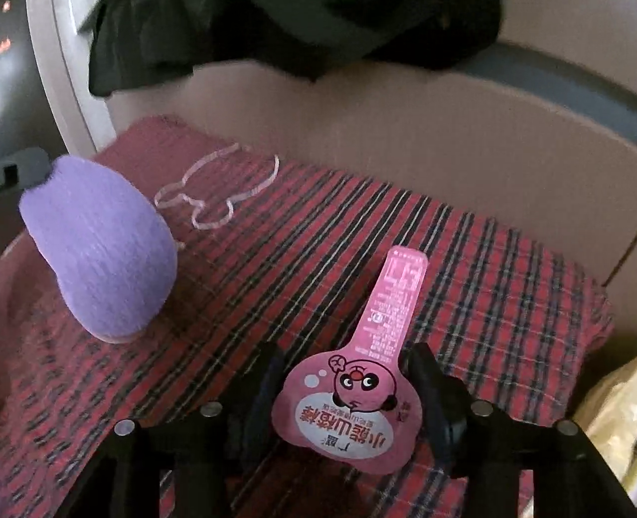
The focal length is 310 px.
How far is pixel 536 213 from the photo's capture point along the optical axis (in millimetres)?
161

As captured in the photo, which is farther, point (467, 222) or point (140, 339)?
point (467, 222)

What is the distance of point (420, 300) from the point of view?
0.155 metres

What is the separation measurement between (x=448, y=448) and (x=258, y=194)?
21.8cm

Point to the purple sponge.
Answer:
[103,252]

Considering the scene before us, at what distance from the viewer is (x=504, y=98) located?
0.132m

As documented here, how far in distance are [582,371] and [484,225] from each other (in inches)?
4.53

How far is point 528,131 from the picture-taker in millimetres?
134

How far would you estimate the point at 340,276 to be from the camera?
0.173 meters

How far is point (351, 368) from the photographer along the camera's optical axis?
108mm

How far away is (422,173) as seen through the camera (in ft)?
0.668

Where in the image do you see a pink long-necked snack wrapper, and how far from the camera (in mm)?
(353,396), 101 mm

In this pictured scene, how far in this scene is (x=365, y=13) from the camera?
0.367 feet

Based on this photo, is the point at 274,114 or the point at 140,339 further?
the point at 274,114

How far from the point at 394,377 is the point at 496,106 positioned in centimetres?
15.5

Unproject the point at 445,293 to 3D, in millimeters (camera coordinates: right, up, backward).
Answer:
(68, -18, -155)

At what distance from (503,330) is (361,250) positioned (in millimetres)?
95

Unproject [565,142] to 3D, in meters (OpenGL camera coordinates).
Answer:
(0.136, 0.068, -0.121)

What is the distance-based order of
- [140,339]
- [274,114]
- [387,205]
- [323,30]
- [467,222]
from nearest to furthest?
[323,30]
[140,339]
[467,222]
[387,205]
[274,114]
